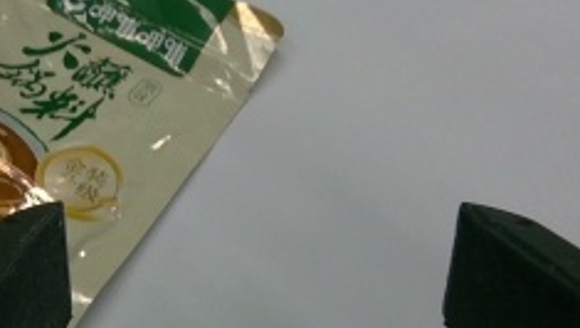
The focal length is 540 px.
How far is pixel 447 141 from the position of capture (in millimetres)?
242

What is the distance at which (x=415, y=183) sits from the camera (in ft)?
0.73

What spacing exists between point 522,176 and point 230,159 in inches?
4.86

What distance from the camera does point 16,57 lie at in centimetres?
20.3

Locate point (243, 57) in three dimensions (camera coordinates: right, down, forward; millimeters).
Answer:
(-21, -45, 234)

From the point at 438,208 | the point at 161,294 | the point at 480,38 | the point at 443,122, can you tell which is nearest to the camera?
the point at 161,294

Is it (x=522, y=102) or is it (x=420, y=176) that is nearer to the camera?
(x=420, y=176)

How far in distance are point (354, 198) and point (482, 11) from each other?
0.16 meters

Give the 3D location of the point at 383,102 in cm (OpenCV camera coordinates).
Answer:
(4.0, -2.7, 24.8)

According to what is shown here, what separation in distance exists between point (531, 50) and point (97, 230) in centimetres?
23.7

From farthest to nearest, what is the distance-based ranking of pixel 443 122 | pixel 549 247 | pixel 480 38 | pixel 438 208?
pixel 480 38
pixel 443 122
pixel 438 208
pixel 549 247

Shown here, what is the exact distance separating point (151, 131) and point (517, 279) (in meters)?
0.15

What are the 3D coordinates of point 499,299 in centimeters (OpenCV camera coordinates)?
(3.3, 2.2, 9.0)

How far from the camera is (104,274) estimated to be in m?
0.16

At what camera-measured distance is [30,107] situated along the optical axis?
18.6cm

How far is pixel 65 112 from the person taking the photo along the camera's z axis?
19.0 cm

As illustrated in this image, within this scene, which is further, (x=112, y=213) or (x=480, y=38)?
(x=480, y=38)

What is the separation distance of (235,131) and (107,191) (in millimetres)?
61

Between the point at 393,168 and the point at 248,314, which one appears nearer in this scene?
the point at 248,314

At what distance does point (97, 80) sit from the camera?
0.674ft

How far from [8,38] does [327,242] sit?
15.2 centimetres

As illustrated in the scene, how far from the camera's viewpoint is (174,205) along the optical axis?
0.19 meters

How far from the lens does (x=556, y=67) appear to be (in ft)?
0.96
